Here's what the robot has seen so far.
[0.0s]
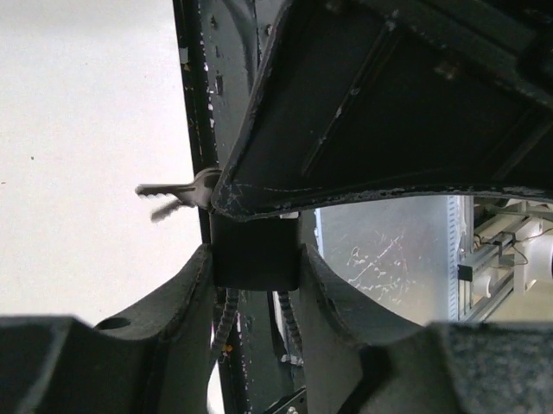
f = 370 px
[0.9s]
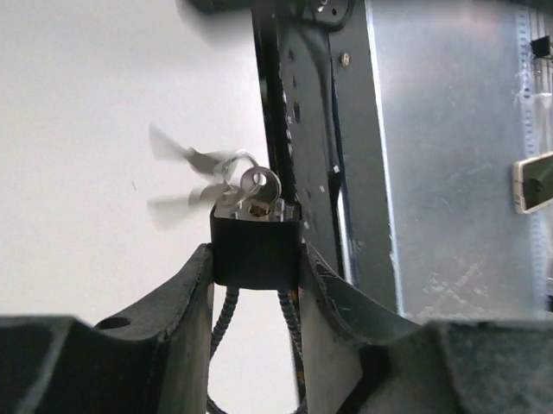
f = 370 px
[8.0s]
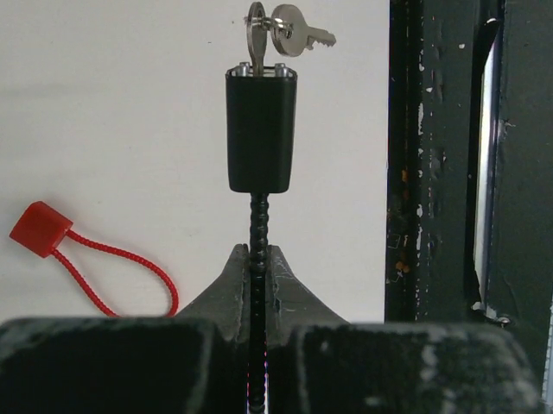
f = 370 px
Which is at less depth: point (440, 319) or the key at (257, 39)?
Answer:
the key at (257, 39)
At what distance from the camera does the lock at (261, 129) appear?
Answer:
Somewhere near 0.096 m.
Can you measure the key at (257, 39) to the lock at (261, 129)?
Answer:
Roughly 0.023 m.
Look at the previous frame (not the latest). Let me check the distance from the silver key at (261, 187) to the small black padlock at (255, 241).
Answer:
0.019 m
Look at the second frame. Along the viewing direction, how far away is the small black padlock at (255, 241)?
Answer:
I'd say 0.130 m.
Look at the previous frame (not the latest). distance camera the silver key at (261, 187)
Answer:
Looks like 0.132 m.
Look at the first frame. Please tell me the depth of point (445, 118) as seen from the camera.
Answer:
Around 0.082 m.
